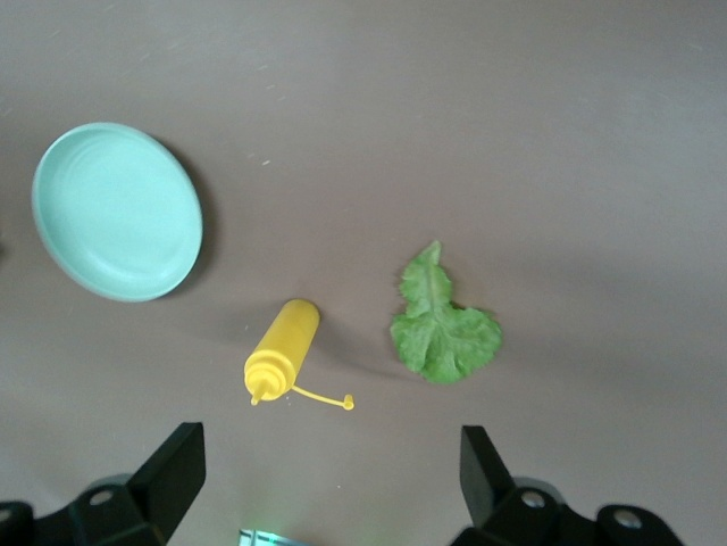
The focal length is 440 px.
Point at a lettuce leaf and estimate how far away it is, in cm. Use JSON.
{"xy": [443, 330], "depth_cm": 50.1}
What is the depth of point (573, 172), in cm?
44.5
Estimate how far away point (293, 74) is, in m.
0.447
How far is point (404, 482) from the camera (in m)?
0.590
